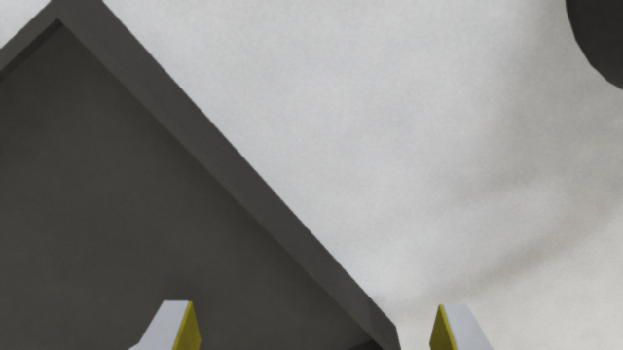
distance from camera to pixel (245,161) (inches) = 4
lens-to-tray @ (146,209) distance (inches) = 4
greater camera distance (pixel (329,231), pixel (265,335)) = pixel (265,335)
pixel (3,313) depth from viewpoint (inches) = 5
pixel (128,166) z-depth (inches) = 4
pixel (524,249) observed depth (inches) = 5
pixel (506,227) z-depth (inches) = 4
